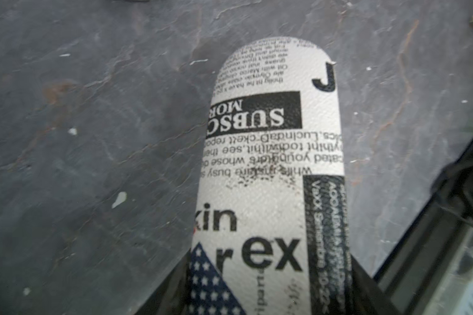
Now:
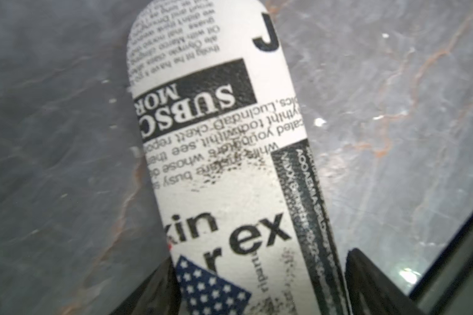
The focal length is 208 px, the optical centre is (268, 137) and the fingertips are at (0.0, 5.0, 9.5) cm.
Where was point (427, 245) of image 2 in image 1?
[385, 242]
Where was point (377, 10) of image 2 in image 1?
[351, 99]
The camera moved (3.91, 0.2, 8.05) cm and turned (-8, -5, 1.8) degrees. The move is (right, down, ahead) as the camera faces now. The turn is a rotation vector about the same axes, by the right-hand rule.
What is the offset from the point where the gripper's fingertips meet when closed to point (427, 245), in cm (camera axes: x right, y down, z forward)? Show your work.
In image 1: (385, 242)
Lens distortion: small
With the camera's turn undone = (385, 242) rotated by (8, 5, -1.8) degrees = (405, 208)
Disparity in y = 208 - 245 = -37 px
Pixels from centre = 208 - 137 = 71 px
Depth = (focal length * move down - pixels from centre * move ahead) / disparity = (208 * 0.2 - 71 * 8.05) / (-37) = (41.6 - 571.55) / (-37) = -529.95 / (-37) = 14.3 cm
Right of the camera ≈ 11.0 cm
Down from the camera ≈ 6.9 cm
Offset = (right, down, depth) - fingertips = (11.0, 6.9, 14.3) - (0.0, 5.0, 9.5) = (11.0, 1.9, 4.8) cm
Would the fingertips close on that exact spot? no
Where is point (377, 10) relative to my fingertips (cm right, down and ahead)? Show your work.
In image 1: (351, 99)
Lens distortion: small, but non-square pixels can throw off triangulation
Depth ≈ 13.2 cm
Right of the camera ≈ 7.0 cm
Down from the camera ≈ -7.6 cm
Offset = (right, down, depth) - fingertips = (7.0, -7.6, 13.2) - (0.0, 5.0, 9.5) = (7.0, -12.6, 3.7) cm
Would the fingertips close on that exact spot? no
